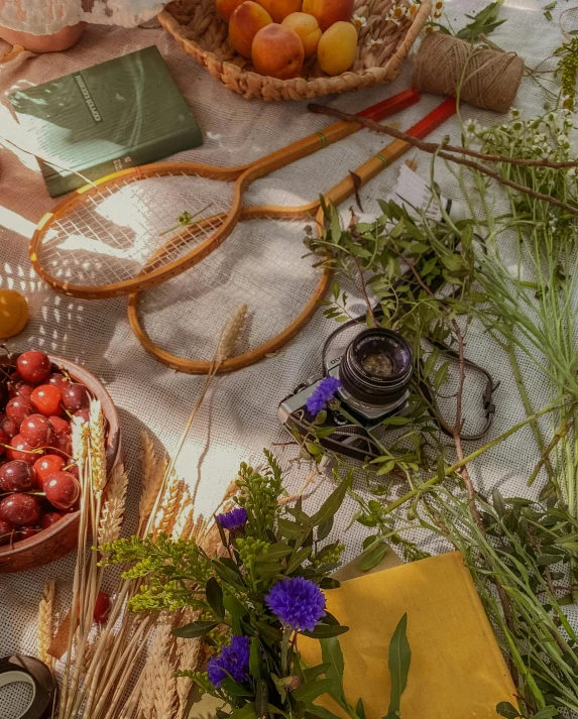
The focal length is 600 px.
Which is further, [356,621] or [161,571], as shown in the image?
[356,621]

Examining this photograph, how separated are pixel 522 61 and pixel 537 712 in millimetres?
1034

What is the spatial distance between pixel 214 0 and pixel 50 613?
3.50 feet

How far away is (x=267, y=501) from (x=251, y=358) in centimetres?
42

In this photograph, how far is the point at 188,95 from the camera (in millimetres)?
1146

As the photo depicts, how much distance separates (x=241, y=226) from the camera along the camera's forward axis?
0.98m

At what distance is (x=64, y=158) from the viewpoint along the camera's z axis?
987 millimetres

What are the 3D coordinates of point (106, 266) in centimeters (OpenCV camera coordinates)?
(-28, -14, 91)

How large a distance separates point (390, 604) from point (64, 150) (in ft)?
2.79

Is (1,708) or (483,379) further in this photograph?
(483,379)

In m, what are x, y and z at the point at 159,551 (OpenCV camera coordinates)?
(-0.10, 0.15, 0.47)

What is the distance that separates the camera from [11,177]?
1.04 metres

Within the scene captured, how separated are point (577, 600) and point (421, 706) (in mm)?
272

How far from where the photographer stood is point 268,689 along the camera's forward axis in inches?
18.5

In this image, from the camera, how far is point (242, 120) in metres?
1.12

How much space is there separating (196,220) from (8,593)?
0.58 metres

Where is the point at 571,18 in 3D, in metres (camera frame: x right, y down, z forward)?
(0.60, -0.73, 1.29)

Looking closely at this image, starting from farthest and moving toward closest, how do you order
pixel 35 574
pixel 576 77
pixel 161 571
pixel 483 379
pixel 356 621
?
pixel 576 77 > pixel 483 379 > pixel 35 574 > pixel 356 621 > pixel 161 571

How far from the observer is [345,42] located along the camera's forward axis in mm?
1062

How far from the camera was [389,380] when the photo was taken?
28.1 inches

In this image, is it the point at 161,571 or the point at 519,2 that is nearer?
the point at 161,571

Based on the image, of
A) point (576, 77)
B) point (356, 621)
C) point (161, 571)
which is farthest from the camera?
point (576, 77)

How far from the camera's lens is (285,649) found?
45 centimetres
